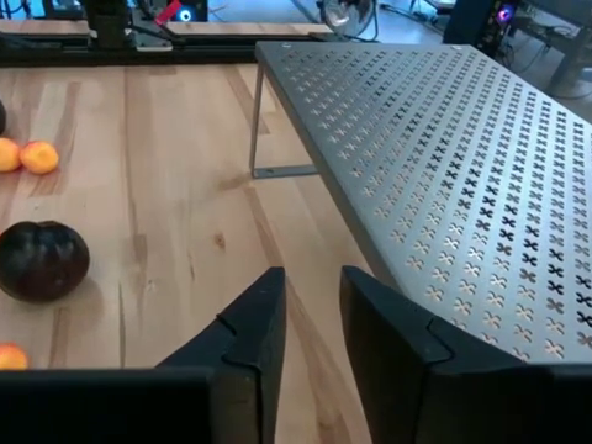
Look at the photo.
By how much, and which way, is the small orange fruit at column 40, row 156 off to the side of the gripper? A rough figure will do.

left by 10 in

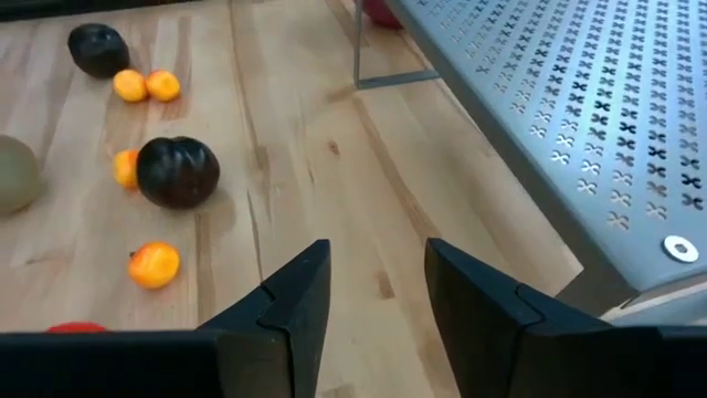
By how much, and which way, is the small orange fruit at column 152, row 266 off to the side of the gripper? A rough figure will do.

left by 6 in

